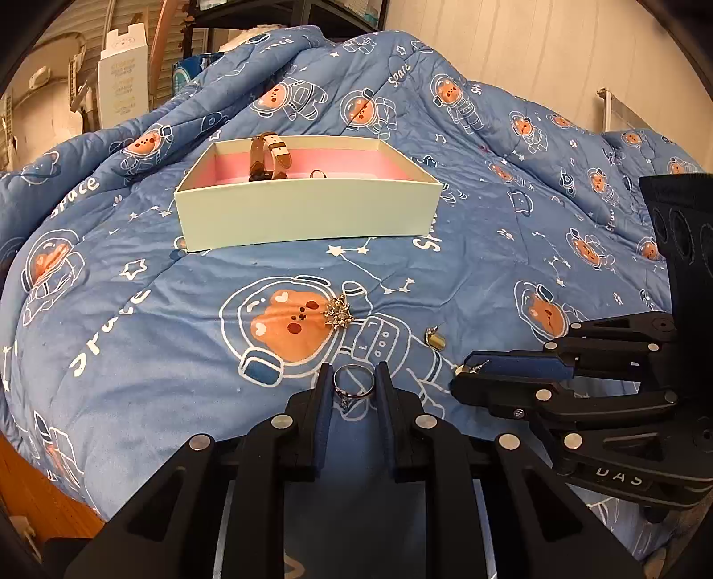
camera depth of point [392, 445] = 0.072 m
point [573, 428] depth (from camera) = 0.067 m
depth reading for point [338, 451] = 0.096 m
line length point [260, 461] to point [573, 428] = 0.104 m
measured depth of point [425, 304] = 0.168 m
